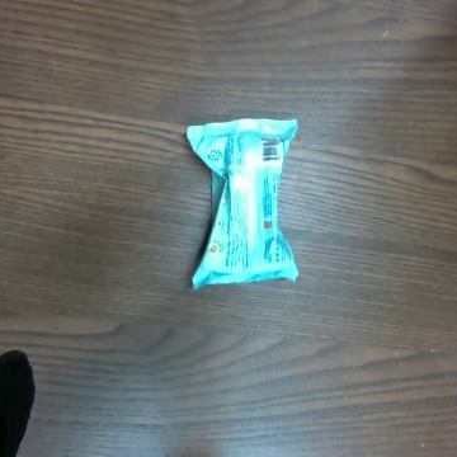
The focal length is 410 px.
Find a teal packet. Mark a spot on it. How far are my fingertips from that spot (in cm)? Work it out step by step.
Where the fingertips would meet: at (238, 375), depth ≈ 9.5 cm
Teal packet: at (243, 146), depth ≈ 30.3 cm
Ahead = object depth − fingertip depth = 30.3 − 9.5 = 20.8 cm
Right of the fingertips ≈ 0.1 cm
Down from the fingertips ≈ -9.5 cm
Total distance = √(ahead² + right² + down²) = √(20.8² + 0.1² + (-9.5)²) = 22.9 cm
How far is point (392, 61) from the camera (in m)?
0.350
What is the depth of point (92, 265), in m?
0.323
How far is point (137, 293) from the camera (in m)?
0.328
